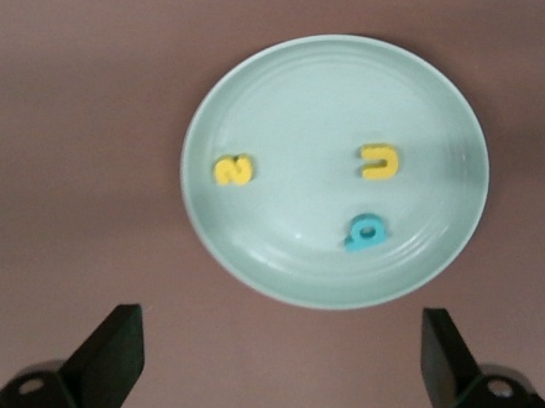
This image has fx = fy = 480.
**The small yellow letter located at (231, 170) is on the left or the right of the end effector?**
Left.

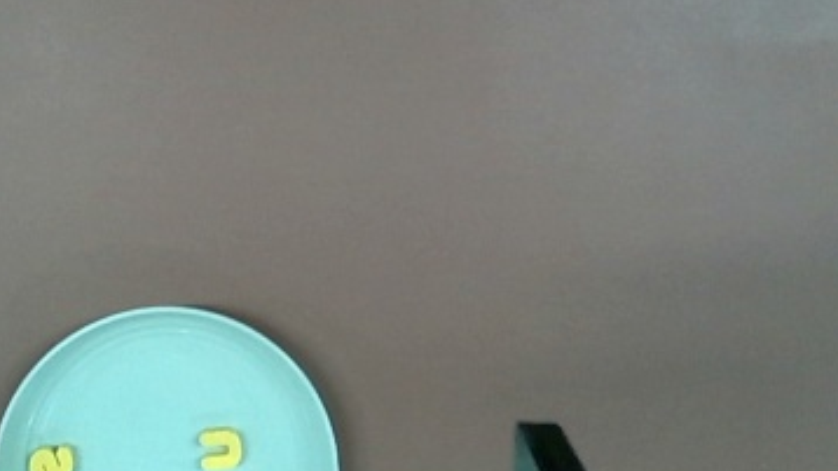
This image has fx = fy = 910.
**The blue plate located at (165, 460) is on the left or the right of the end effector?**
Left.

